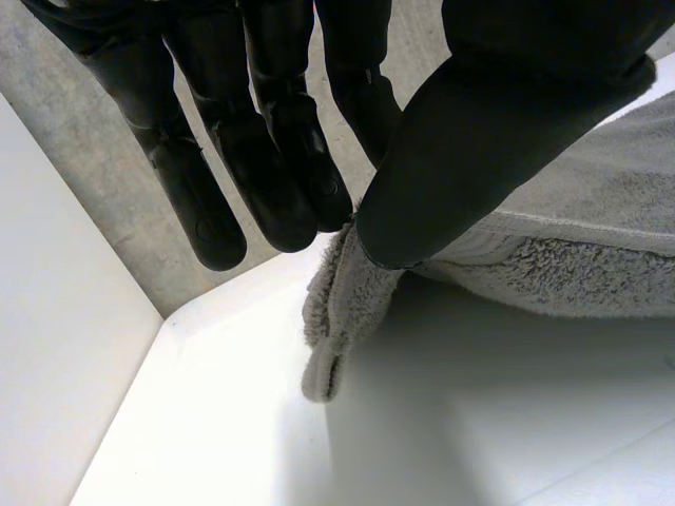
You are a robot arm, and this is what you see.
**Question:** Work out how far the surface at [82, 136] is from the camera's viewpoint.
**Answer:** About 591 millimetres

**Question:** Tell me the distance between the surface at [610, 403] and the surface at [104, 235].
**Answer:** About 665 millimetres

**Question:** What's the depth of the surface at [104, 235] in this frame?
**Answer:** About 634 millimetres

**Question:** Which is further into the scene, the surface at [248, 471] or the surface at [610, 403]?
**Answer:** The surface at [248, 471]

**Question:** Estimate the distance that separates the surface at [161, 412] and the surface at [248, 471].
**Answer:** About 167 millimetres

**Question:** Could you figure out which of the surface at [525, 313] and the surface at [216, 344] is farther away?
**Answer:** The surface at [216, 344]

